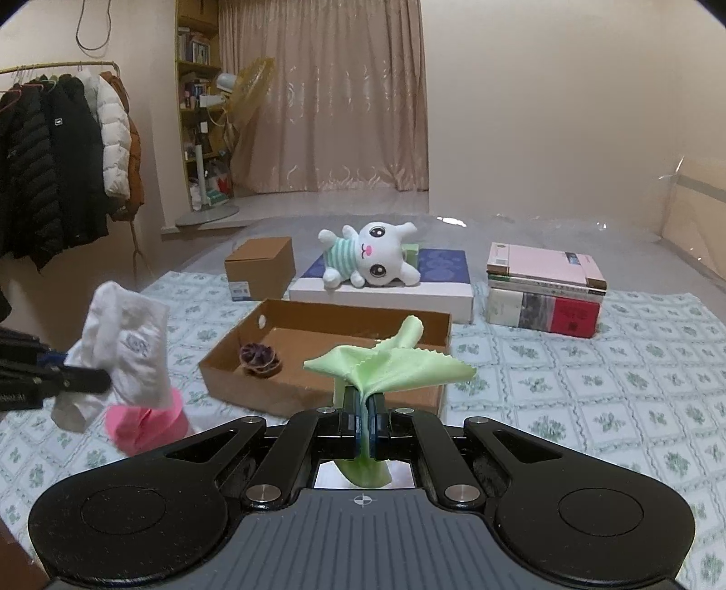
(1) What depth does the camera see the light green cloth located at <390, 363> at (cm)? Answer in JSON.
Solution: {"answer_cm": 14.2}
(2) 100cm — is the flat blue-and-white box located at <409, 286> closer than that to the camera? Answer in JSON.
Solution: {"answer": true}
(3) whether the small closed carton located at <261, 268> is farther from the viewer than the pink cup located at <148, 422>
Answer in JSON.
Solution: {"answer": true}
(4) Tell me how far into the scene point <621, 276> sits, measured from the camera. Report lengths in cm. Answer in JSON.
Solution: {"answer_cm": 76.9}
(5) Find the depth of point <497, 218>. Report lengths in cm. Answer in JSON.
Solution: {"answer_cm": 128.2}
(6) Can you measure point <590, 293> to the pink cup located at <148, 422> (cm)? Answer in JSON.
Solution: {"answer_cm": 67.0}
